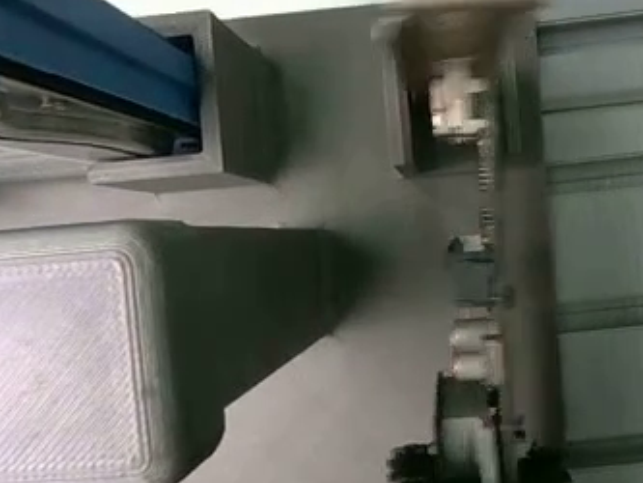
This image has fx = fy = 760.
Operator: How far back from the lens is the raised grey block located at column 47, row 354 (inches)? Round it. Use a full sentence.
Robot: From the viewpoint of this photo, the raised grey block located at column 47, row 354 is 3 in away.
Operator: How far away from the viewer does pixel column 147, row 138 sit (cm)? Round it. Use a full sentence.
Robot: The depth of pixel column 147, row 138 is 18 cm.
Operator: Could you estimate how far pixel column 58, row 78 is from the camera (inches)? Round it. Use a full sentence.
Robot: From where the picture was taken, pixel column 58, row 78 is about 5 in away.
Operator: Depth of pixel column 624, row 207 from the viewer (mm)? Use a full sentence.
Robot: Measured from the camera, pixel column 624, row 207 is 204 mm away.
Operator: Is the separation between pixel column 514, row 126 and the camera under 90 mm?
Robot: No
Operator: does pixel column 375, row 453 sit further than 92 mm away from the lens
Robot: Yes
